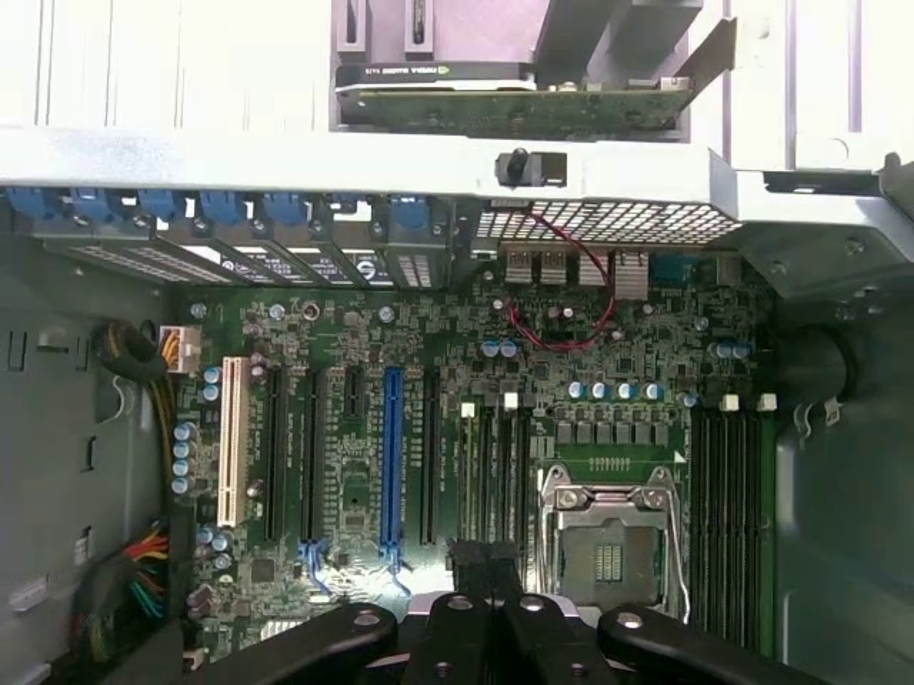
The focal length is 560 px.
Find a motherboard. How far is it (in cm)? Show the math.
Pixel: (363, 431)
Endpoints: (175, 474), (714, 458)
Size in the image = √((714 − 175)² + (474 − 458)²) = 539 px
Real size ≈ 28.5 cm
Depth = focal length × real size / size in the image = 560 × 28.5 / 539 = 29.6 cm
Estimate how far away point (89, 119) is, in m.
0.311
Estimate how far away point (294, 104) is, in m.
0.317
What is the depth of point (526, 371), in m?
0.305
